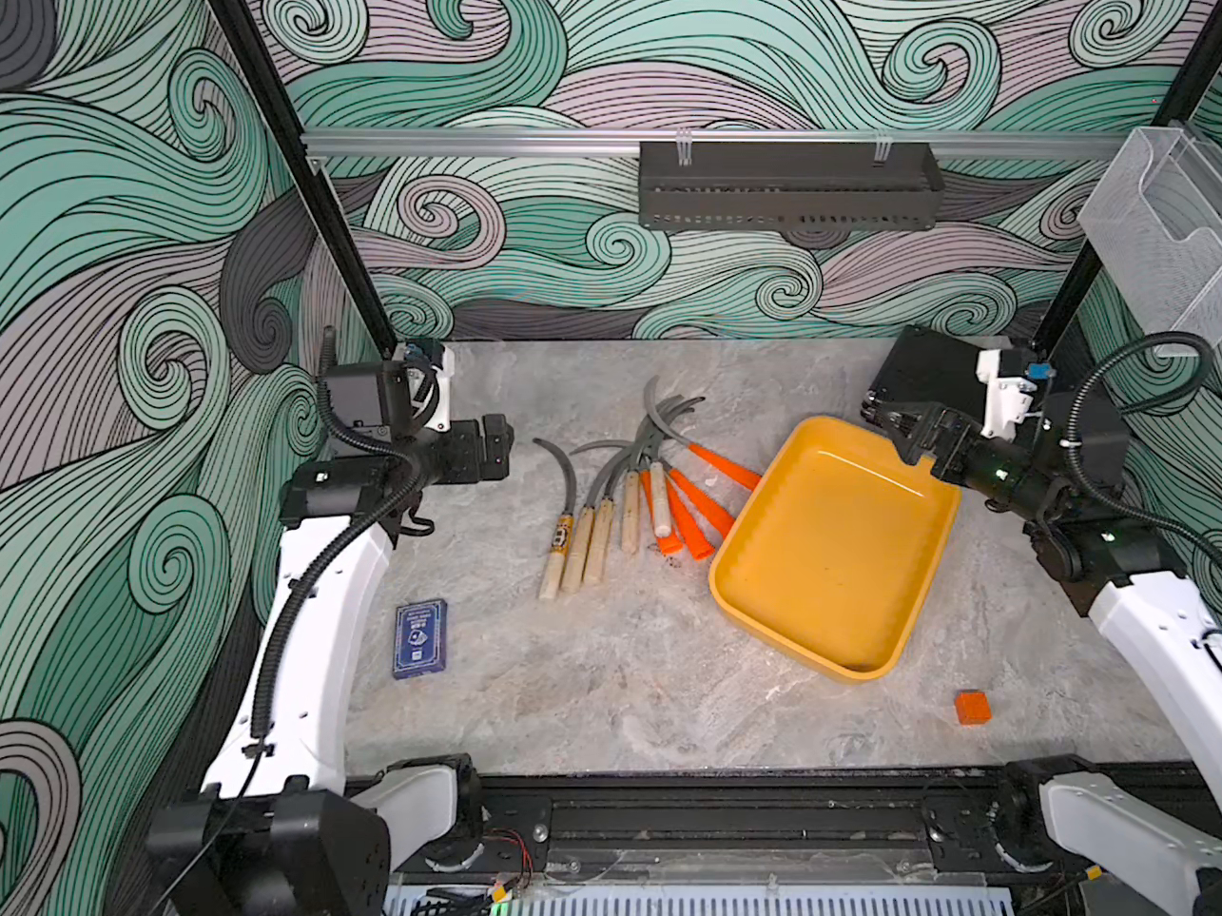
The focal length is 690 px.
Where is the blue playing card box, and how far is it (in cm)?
(421, 626), 88.4 cm
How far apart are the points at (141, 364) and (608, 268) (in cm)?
65.3
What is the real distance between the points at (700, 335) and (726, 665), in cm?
60.4
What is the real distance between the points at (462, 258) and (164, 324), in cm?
47.0
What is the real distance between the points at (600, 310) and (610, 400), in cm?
17.1
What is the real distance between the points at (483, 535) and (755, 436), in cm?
44.0
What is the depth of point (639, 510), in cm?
100.5
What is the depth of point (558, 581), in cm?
92.7
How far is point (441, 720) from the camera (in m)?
0.834
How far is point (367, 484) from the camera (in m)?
0.513
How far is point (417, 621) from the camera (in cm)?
88.9
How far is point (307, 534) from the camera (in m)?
0.489
